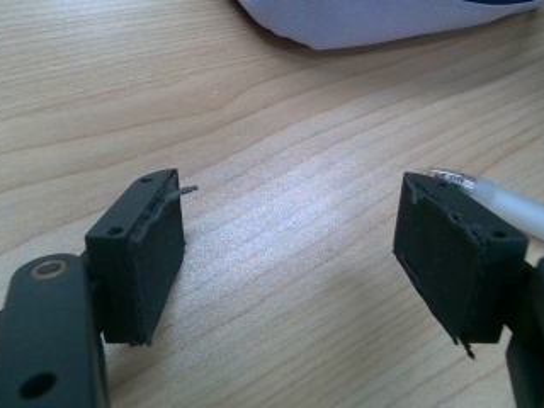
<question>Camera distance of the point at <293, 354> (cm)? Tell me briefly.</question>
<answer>Close to 9.9 cm.</answer>
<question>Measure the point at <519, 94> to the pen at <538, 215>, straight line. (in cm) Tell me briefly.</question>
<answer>Around 8.3 cm, point to point.</answer>
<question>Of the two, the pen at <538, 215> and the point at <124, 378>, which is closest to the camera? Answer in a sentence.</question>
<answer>I'd say the point at <124, 378>.</answer>
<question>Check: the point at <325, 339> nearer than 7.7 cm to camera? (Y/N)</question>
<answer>N.</answer>
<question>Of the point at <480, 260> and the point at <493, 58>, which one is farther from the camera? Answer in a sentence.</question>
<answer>The point at <493, 58> is further.</answer>
